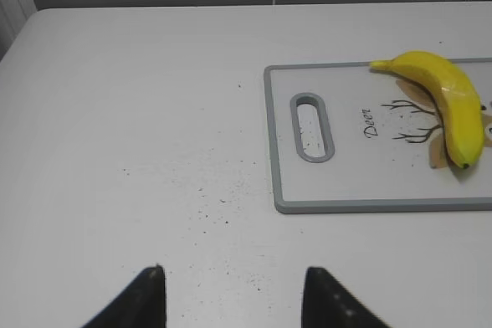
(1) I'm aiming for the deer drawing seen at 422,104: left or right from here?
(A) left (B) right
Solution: B
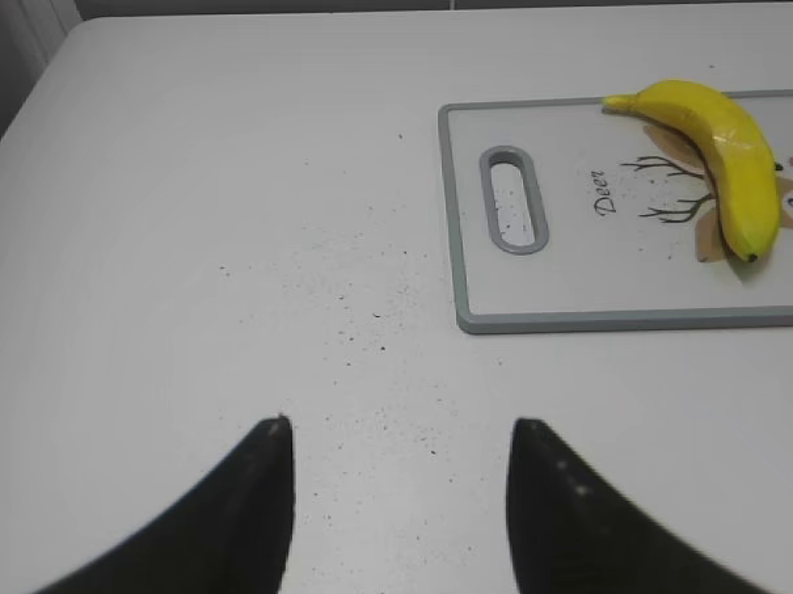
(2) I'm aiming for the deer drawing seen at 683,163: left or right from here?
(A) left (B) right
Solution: B
